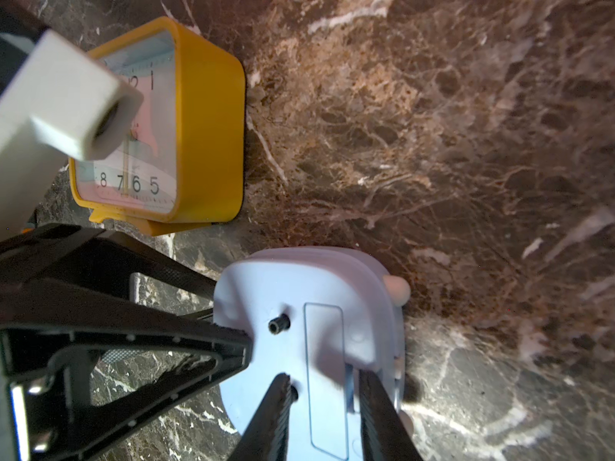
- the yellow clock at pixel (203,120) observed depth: 143 mm
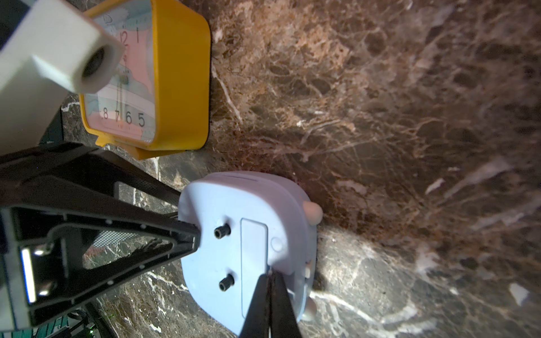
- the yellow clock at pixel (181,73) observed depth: 131 mm
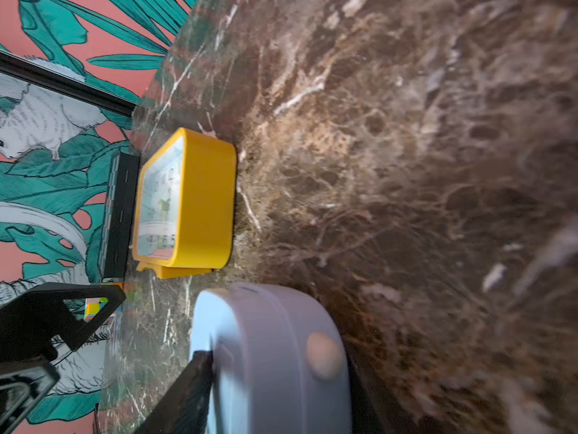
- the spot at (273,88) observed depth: 170 mm
